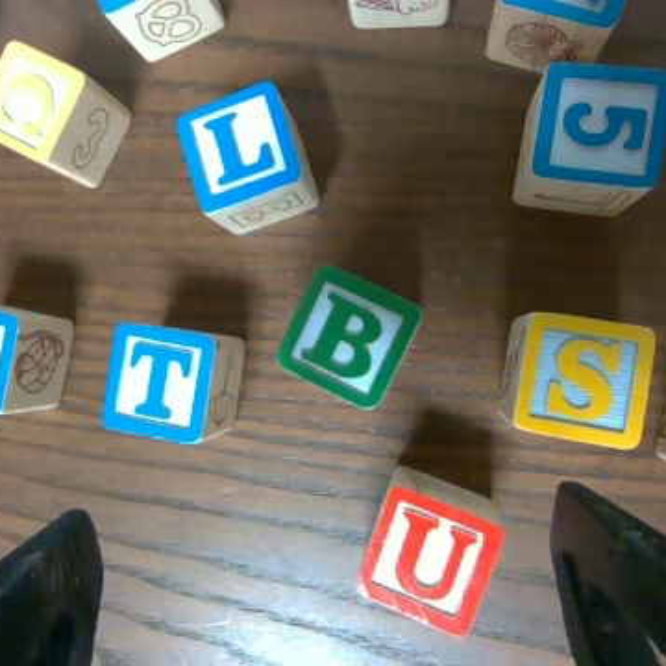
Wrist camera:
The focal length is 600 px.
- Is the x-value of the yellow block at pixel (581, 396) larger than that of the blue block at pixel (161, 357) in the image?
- yes
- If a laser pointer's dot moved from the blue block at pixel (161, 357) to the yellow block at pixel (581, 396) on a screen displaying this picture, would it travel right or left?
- right
